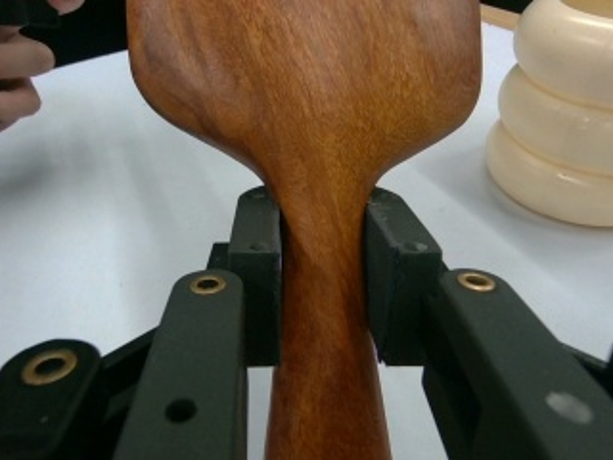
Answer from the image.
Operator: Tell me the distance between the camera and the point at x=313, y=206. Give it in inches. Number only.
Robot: 3.7
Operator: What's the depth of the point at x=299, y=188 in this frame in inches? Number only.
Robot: 3.7
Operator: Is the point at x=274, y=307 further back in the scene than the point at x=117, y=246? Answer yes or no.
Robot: no
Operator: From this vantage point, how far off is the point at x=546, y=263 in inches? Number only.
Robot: 8.3
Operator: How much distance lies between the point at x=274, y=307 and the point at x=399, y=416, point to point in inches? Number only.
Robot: 4.2
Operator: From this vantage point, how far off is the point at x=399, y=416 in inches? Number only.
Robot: 6.3
